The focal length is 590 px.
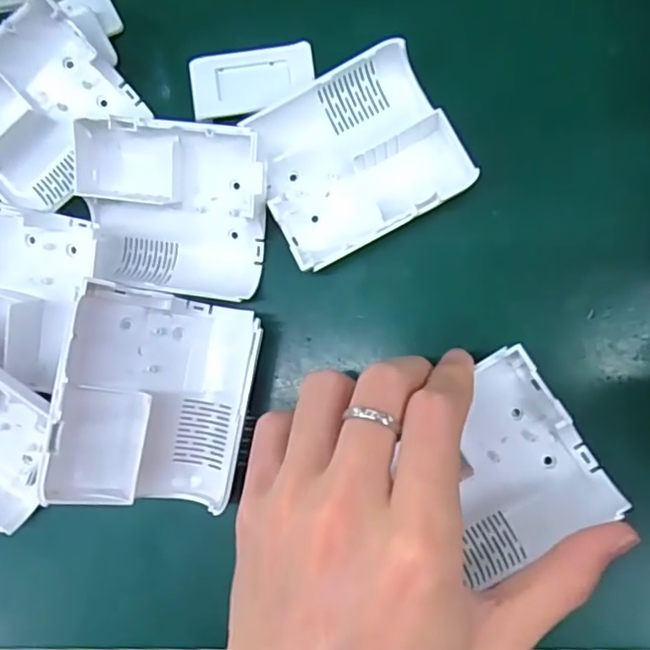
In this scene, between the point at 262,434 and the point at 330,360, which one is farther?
the point at 330,360

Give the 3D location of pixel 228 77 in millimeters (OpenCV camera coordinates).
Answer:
(-43, -110, 262)

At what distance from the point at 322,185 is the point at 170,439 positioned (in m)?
0.124

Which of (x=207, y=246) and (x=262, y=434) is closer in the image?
(x=262, y=434)

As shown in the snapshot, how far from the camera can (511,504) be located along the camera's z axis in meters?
0.222

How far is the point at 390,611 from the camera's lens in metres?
0.159

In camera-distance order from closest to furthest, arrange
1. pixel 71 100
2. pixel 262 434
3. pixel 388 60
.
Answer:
pixel 262 434, pixel 388 60, pixel 71 100

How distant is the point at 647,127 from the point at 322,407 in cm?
17.7

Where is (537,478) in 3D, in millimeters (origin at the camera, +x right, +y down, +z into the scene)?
(80, 58, 221)

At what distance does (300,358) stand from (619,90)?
173 mm

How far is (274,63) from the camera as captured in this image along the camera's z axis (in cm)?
26.3

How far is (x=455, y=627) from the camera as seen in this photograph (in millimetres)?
166

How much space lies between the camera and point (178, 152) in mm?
244

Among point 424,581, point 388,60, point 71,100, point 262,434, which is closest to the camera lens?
point 424,581

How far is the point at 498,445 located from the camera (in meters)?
0.225

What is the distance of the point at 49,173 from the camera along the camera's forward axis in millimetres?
277

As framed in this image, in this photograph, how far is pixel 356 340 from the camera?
0.810 feet

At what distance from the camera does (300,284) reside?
0.825ft

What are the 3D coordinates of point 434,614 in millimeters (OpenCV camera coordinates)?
(30, 78, 159)

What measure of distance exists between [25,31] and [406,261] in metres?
0.191

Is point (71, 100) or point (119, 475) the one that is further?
point (71, 100)

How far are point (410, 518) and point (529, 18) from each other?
215 mm

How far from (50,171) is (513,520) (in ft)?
0.832
